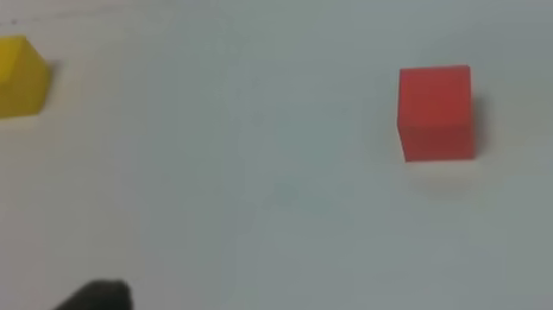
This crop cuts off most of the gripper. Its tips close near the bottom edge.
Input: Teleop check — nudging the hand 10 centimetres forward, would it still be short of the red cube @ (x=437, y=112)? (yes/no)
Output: yes
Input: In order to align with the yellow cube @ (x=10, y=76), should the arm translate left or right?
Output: left
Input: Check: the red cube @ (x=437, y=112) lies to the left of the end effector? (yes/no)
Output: no
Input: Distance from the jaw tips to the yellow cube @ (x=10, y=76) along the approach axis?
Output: about 35.5 centimetres
